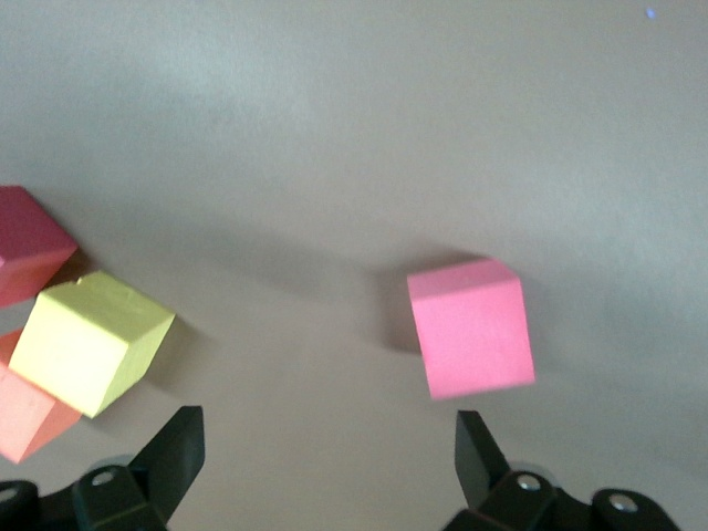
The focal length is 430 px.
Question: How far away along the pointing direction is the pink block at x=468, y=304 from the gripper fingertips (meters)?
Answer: 0.073m

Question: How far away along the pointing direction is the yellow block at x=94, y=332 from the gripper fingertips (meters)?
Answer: 0.095m

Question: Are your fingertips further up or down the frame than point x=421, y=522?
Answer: up

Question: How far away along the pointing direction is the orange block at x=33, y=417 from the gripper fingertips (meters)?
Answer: 0.107m

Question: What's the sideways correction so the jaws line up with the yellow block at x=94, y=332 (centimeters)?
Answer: 14.9cm left

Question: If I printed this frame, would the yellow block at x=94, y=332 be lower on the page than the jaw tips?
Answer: no

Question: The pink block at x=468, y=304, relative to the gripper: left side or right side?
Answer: right

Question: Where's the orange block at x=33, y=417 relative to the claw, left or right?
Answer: left

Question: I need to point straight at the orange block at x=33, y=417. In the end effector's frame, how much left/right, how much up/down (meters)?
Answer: 0.199m left, then 0.043m down

